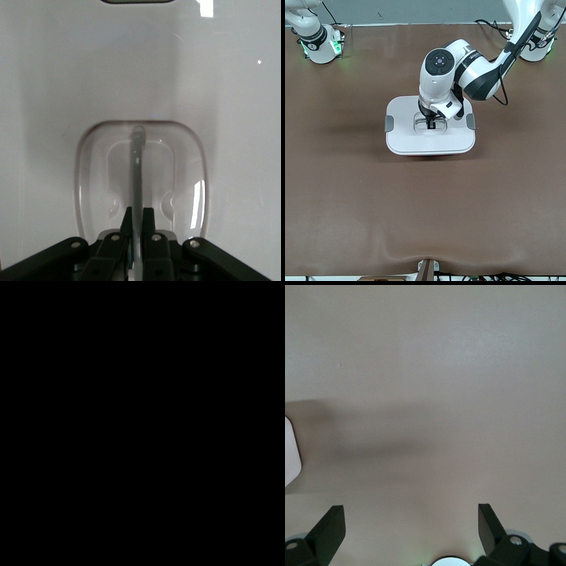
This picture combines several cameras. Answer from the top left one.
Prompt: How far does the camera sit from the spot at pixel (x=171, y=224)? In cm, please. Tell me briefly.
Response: 18 cm from the camera.

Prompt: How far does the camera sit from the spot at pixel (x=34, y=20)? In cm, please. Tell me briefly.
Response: 15 cm from the camera.

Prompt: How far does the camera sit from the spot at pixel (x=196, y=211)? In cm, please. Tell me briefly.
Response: 17 cm from the camera.

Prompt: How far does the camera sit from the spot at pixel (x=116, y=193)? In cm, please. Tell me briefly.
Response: 18 cm from the camera.

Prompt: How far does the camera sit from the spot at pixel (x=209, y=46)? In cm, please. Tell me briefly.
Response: 15 cm from the camera.

